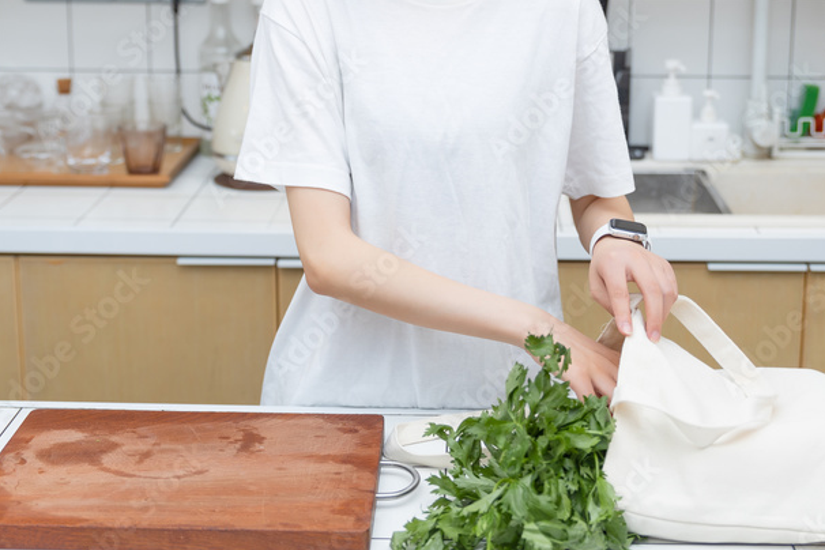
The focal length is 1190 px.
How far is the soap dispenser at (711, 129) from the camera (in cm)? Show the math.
Endpoints: (711, 89), (711, 161)
True span ≈ 14.2 cm
Apparent span = 161 - 89 = 72 px
Depth = focal length × true span / apparent span = 1190 × 14.2 / 72 = 234.7 cm
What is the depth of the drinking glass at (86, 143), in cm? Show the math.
Endpoints: (90, 112), (89, 173)
True span ≈ 11.7 cm
Apparent span = √((90 - 89)² + (173 - 112)²) = 61 px
Depth = focal length × true span / apparent span = 1190 × 11.7 / 61 = 228.2 cm
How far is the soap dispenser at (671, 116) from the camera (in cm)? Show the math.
Endpoints: (674, 59), (670, 161)
True span ≈ 20.2 cm
Apparent span = √((674 - 670)² + (161 - 59)²) = 102 px
Depth = focal length × true span / apparent span = 1190 × 20.2 / 102 = 235.7 cm
